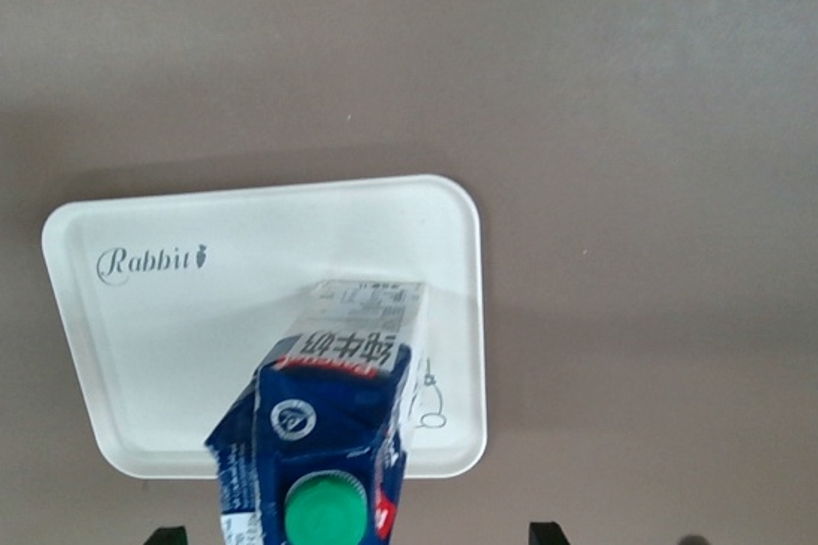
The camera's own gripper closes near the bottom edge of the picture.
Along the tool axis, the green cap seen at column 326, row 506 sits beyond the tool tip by 4.9 cm.
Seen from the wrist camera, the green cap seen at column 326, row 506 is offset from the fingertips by 1.5 cm left.
